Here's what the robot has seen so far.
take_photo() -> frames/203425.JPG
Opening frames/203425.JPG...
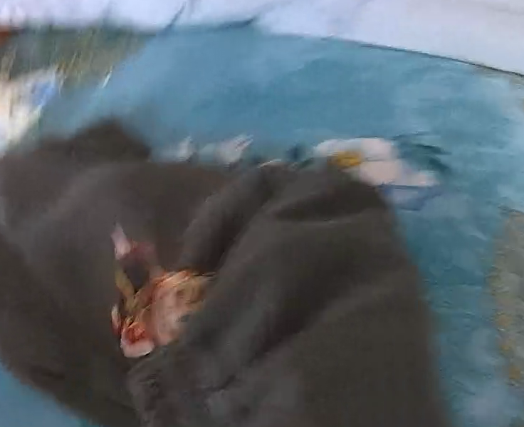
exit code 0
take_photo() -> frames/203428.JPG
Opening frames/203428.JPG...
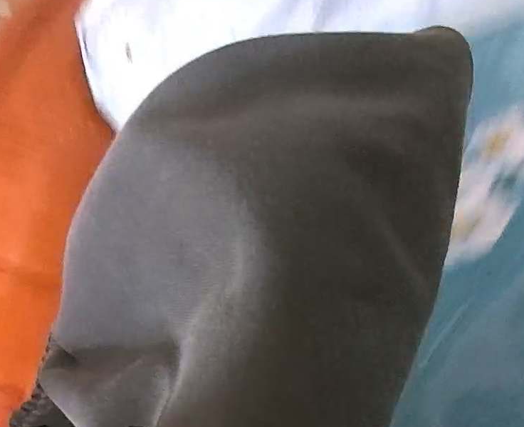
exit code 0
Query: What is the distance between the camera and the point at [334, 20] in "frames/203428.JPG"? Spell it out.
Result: sixty centimetres
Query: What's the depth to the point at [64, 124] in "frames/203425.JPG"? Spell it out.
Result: forty-seven centimetres
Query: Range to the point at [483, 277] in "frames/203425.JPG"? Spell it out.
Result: twenty-four centimetres
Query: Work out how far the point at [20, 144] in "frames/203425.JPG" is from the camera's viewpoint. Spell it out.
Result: forty-seven centimetres
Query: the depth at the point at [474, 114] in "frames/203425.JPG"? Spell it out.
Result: thirty-four centimetres
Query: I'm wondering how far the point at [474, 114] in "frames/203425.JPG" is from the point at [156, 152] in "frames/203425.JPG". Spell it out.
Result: twenty-eight centimetres
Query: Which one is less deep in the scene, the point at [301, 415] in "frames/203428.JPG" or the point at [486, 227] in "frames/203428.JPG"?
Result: the point at [301, 415] in "frames/203428.JPG"
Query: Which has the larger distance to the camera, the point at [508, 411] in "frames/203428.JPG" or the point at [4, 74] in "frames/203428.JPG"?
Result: the point at [4, 74] in "frames/203428.JPG"
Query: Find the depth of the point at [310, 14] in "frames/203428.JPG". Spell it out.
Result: sixty-three centimetres
